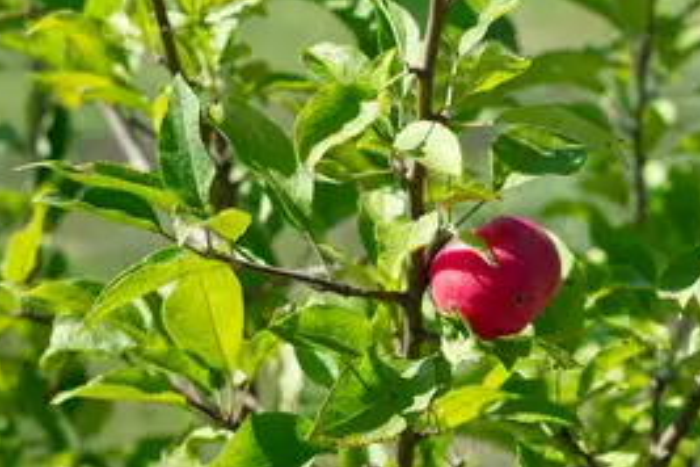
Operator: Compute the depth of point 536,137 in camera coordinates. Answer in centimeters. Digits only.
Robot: 141.1
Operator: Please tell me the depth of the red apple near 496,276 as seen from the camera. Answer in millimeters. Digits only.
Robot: 1382
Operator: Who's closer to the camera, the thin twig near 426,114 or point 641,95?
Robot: thin twig near 426,114
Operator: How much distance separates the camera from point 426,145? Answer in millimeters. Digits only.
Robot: 1321
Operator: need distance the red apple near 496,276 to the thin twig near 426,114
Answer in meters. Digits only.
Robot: 0.085
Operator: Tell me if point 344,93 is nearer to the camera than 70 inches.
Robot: Yes.
